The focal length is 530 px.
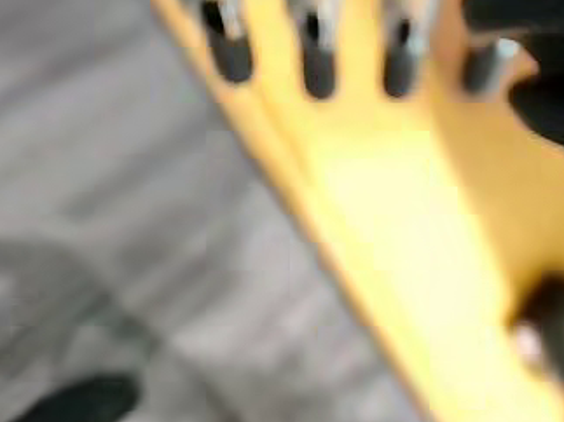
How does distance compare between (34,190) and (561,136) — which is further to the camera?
(34,190)

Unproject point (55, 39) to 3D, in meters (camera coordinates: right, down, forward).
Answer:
(-0.226, -0.173, 0.555)

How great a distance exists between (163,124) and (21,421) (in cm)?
33.5

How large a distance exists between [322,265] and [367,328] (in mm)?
133

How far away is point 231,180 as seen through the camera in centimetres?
62.4

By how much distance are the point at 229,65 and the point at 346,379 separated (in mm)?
650

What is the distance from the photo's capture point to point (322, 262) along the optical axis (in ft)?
2.284

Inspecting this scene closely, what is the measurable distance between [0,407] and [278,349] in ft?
0.989

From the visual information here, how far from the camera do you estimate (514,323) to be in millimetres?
547

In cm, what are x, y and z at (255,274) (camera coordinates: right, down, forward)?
(-3.1, 7.8, 65.3)

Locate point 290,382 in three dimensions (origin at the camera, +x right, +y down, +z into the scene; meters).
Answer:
(0.013, 0.226, 0.699)

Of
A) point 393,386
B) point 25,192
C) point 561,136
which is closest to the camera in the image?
point 561,136

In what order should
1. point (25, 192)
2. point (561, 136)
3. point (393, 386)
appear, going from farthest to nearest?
point (393, 386) → point (25, 192) → point (561, 136)

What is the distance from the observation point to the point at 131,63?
0.574 m

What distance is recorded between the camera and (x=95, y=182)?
574 millimetres

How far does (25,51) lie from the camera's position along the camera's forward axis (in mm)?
550

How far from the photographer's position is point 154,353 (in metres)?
0.611

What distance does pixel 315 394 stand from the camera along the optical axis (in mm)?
723

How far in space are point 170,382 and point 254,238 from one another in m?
0.190

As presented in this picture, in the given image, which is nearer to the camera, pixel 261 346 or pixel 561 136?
pixel 561 136

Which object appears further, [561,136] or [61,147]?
[61,147]

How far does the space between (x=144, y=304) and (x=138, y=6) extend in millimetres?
321

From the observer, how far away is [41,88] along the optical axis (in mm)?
555
